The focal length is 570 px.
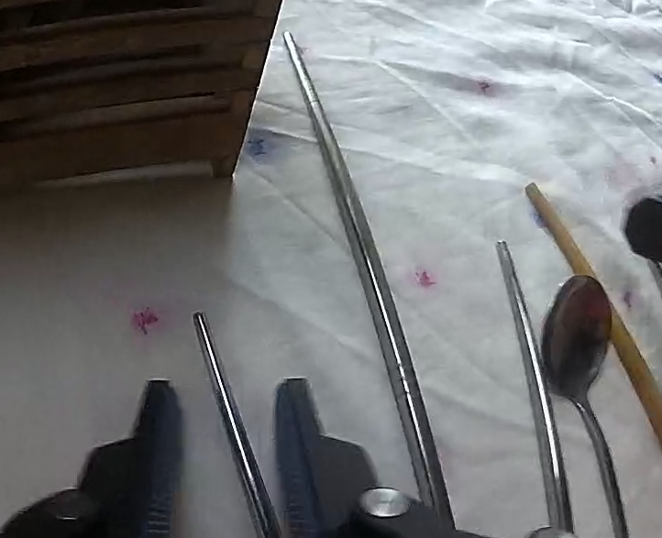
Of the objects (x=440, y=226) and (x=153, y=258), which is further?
(x=440, y=226)

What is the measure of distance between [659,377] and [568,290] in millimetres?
49

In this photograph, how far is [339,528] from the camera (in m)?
0.077

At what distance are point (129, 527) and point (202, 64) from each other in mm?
93

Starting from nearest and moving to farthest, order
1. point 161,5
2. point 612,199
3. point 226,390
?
1. point 161,5
2. point 226,390
3. point 612,199

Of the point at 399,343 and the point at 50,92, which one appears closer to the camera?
the point at 50,92

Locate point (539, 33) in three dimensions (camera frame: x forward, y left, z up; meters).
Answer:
(0.230, -0.099, 0.104)

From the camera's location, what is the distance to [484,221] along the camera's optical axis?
16.6 cm

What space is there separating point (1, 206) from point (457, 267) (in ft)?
0.399

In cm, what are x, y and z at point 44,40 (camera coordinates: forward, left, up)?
(9.1, 5.3, 4.4)

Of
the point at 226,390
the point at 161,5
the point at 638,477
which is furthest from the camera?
the point at 638,477

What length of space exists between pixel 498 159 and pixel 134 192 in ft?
0.381

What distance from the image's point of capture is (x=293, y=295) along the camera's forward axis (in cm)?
13.6

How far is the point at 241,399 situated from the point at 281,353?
15 millimetres

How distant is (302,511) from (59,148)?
96mm

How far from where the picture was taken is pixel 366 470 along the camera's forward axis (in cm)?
9.2

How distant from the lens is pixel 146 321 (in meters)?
0.121

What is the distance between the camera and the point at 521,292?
157 mm

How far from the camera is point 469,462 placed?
0.129 metres

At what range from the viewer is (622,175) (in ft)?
0.655

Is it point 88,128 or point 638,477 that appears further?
point 638,477

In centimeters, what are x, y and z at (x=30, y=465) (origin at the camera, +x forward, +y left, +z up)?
(9.9, 6.0, -4.2)

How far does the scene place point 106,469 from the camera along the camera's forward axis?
0.277 ft
